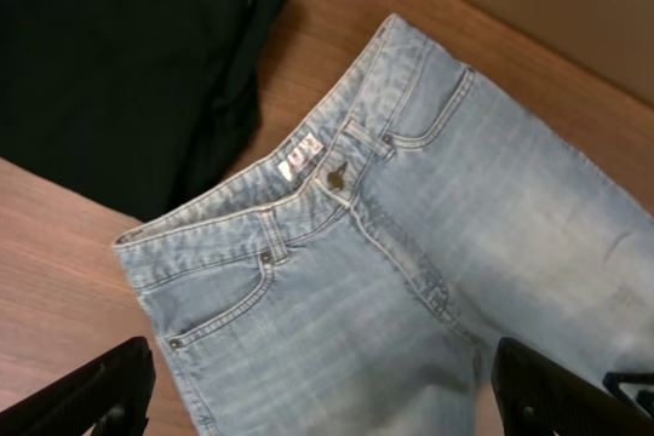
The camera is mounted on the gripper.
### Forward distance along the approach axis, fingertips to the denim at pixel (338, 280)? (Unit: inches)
Roughly 8.3 inches

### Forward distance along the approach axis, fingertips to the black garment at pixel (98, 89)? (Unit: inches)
Roughly 9.2 inches

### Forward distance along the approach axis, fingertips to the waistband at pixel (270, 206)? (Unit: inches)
Roughly 7.7 inches

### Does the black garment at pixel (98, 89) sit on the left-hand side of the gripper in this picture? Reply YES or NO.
YES

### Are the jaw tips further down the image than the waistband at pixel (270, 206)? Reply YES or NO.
YES

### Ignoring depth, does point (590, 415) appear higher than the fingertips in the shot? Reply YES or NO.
NO

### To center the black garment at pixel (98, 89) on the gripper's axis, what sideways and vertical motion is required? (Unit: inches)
6.7 inches to the left; 1.2 inches up

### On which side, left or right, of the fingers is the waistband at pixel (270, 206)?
Left

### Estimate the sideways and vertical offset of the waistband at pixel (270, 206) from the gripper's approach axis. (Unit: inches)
1.6 inches to the left; 1.9 inches down

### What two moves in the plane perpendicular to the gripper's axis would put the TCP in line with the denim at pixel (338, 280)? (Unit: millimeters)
10 millimeters to the right; 124 millimeters down

